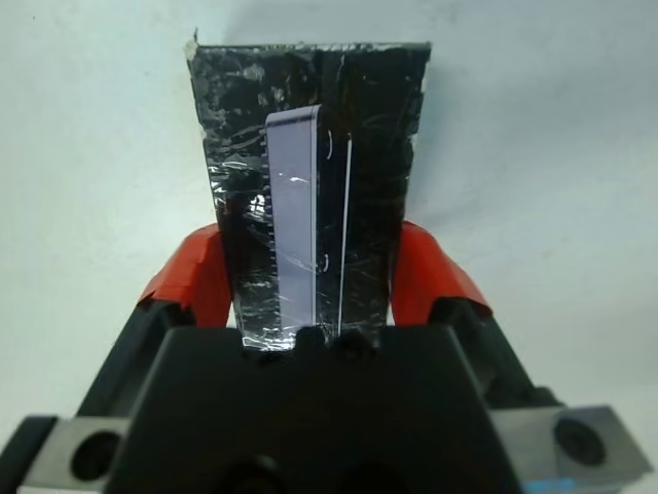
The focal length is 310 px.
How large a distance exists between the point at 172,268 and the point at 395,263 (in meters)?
0.072

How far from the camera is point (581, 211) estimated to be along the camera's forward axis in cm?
12.6

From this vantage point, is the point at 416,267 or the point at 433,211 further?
the point at 433,211

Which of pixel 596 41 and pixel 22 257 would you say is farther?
pixel 22 257

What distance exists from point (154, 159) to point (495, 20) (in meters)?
0.127

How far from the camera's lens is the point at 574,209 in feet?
0.414

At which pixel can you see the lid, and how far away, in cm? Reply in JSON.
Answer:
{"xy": [308, 176], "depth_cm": 9.2}

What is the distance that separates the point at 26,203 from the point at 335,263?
138 mm

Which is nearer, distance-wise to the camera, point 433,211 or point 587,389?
point 433,211

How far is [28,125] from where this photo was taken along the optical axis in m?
0.116

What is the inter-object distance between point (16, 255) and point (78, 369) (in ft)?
0.268

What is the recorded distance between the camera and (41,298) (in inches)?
6.34

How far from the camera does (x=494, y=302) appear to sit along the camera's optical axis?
15.2 centimetres

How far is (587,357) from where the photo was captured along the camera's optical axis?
6.69 inches

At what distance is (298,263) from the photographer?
0.107m

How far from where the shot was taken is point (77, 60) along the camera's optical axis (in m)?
0.105

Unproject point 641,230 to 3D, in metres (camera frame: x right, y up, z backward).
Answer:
(0.143, 0.013, -0.129)

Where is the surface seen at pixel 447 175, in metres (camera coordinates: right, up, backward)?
(0.054, 0.033, -0.121)
